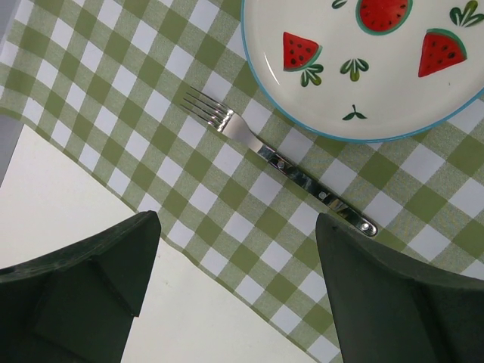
Operator: To get the plate located at (364, 71) more centred, should the arm rotate the camera a bit right?
Robot: yes
Operator: Suppose the photo fades out column by column, beginning on the left. Is the plate located at (364, 71) gone before the middle of the picture?
Robot: no
